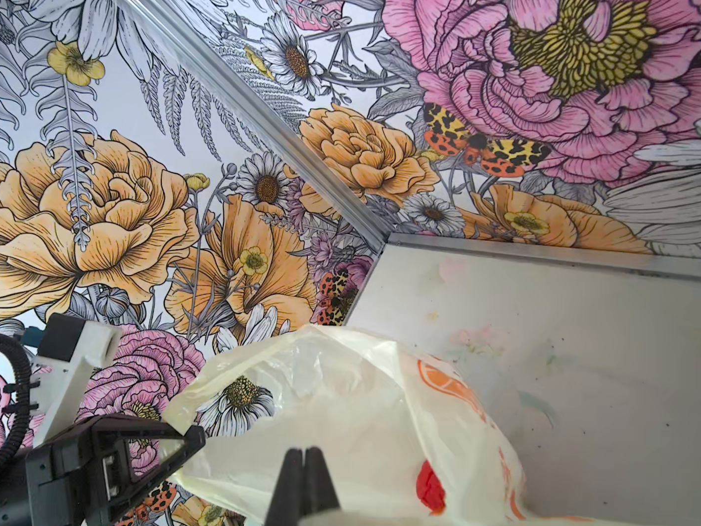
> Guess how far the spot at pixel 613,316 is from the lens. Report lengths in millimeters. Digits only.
477
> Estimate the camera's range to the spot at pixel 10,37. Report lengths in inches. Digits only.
16.3
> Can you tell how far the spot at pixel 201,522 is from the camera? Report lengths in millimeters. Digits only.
673
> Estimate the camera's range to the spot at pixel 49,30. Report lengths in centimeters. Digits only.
44.2
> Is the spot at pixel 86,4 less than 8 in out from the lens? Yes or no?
No.
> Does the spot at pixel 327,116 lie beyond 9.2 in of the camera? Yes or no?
Yes.
